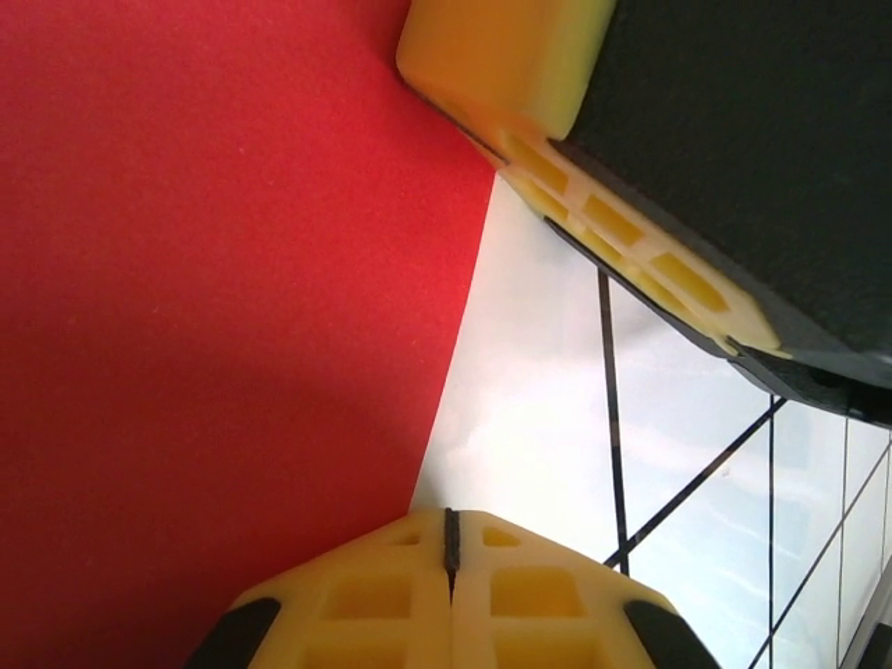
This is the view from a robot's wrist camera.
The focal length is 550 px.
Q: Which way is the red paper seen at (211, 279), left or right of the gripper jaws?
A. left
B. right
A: A
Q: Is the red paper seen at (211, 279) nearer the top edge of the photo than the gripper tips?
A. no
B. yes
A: B
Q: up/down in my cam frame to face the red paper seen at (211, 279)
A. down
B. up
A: B
